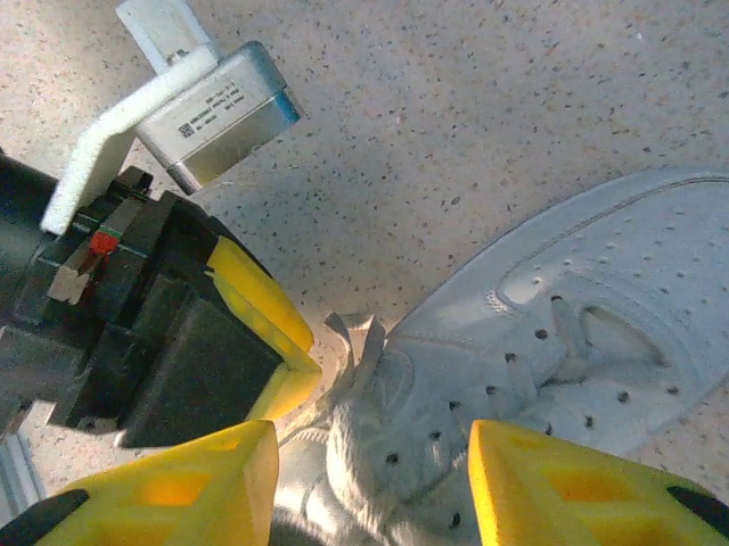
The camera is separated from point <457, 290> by 18.4 cm.
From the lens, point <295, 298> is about 24.5 cm away.
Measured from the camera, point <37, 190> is 13.4 cm away.
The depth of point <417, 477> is 12.0 cm.
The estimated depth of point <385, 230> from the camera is 23.8 cm.
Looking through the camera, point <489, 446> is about 7.9 cm away.
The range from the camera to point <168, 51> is 11.6 cm.
